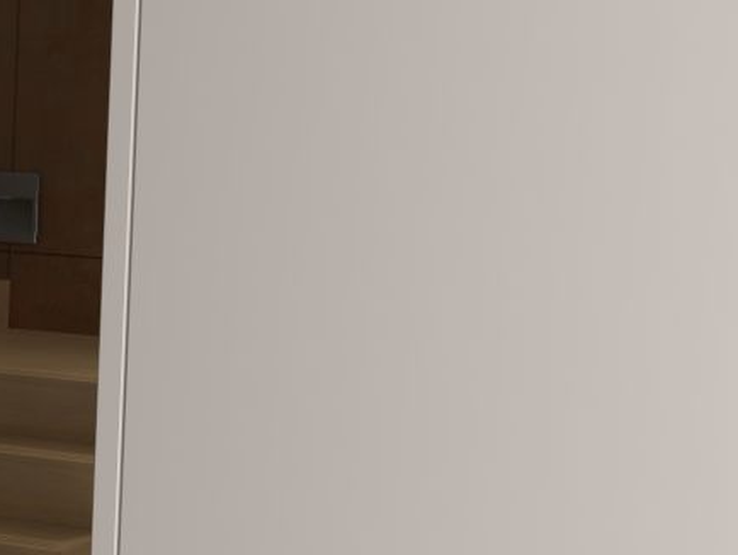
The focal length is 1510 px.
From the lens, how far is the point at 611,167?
93 cm

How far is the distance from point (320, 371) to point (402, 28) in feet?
0.75

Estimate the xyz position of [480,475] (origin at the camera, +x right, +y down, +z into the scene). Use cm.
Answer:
(7, 12, 96)

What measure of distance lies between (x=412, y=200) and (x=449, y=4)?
0.13m

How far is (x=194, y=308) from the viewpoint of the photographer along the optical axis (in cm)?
101

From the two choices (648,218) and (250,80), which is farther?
(250,80)

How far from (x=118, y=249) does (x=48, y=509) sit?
3.28 meters

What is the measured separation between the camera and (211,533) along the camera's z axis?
3.35 feet

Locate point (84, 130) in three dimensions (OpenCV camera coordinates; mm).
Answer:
(-1040, -537, 5437)

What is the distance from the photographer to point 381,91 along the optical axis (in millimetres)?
969

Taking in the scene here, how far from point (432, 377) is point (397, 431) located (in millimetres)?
43

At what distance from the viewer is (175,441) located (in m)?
1.02

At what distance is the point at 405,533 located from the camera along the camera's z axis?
3.22ft

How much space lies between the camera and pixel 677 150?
0.92 metres

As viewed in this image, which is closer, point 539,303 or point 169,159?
point 539,303

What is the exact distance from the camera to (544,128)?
37.0 inches

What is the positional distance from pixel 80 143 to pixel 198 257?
4.56 m

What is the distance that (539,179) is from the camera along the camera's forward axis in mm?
942

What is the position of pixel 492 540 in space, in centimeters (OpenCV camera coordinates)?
(8, 16, 97)

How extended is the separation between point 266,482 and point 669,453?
0.26 metres
